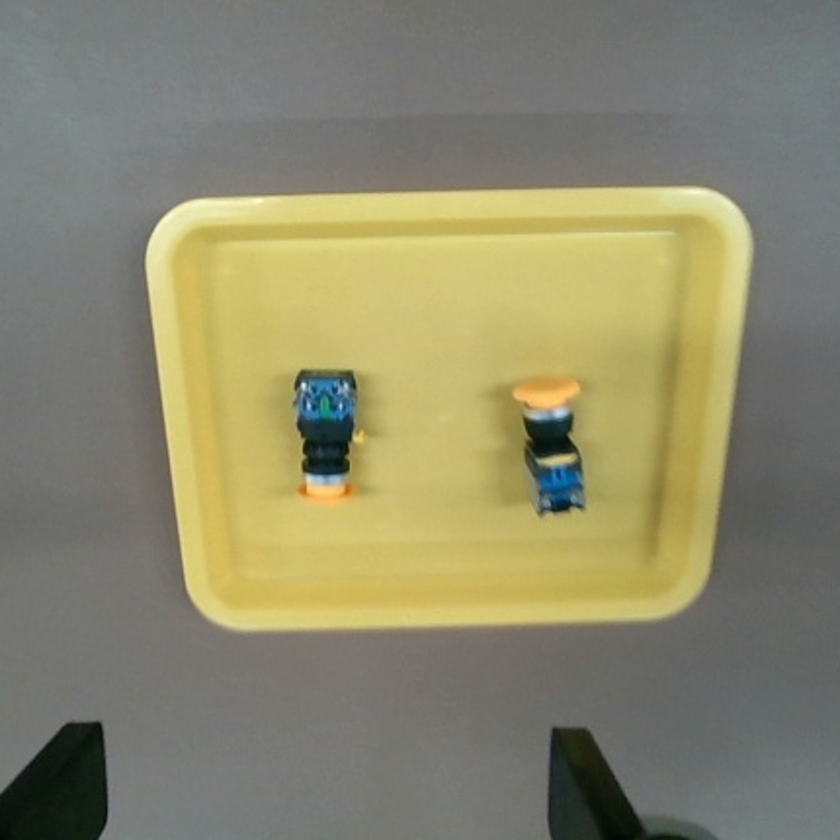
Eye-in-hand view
- Is the yellow tray small enough across to fit a 50 cm opening?
1: Yes
2: No
- 1
- What's the z-distance of the yellow tray from the camera?
1: 75.2 cm
2: 44.8 cm
3: 126.1 cm
- 2
